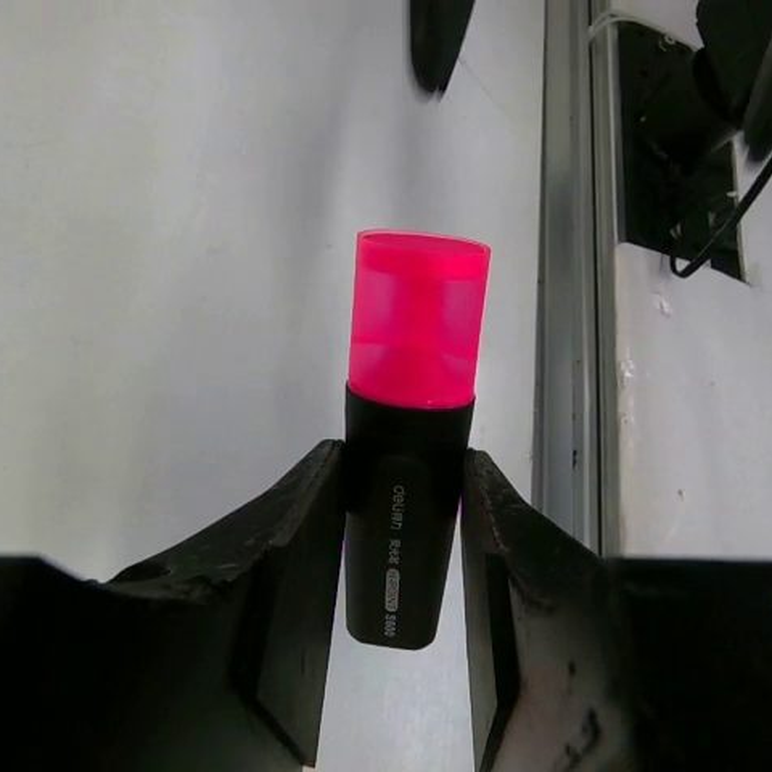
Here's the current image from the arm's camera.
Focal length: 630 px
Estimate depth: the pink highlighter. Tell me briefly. The camera sees the pink highlighter at a depth of 11.8 centimetres.
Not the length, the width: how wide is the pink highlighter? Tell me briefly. The width of the pink highlighter is 2.6 centimetres.
